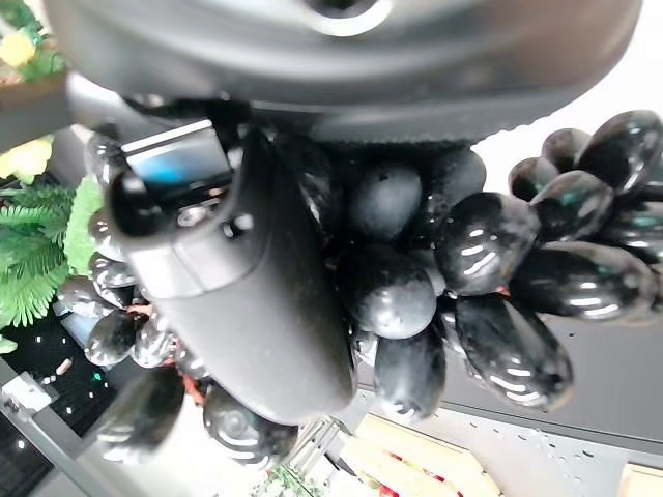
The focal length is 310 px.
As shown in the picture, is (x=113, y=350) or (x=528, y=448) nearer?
(x=113, y=350)

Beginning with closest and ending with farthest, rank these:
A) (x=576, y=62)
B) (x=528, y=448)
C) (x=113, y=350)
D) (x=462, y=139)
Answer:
1. (x=576, y=62)
2. (x=462, y=139)
3. (x=113, y=350)
4. (x=528, y=448)

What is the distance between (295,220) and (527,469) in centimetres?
60.7

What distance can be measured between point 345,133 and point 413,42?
0.087 ft

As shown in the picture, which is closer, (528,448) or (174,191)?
(174,191)

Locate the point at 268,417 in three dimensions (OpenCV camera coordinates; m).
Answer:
(-0.017, 0.045, 0.086)

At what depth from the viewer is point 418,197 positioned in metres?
0.08

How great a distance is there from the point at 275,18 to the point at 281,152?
3.2 centimetres

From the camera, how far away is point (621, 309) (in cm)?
7.7

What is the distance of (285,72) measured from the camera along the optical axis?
0.05 m

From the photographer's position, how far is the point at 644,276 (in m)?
0.08

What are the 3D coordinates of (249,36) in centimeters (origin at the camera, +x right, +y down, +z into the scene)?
(-1.1, -2.9, 4.1)

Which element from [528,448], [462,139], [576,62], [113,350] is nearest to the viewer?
[576,62]

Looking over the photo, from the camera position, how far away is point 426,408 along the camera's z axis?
0.09m

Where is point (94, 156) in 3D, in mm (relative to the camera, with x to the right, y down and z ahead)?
(-69, -29, 92)

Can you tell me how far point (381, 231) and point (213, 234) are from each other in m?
0.04

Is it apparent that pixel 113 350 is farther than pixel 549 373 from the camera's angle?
Yes

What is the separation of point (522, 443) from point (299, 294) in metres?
0.54

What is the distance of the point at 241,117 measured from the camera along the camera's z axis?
0.199 ft

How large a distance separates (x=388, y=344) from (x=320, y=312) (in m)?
0.03

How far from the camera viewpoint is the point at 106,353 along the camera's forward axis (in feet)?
0.40

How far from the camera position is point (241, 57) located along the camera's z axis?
44 mm

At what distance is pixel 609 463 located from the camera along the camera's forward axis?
13.86 inches
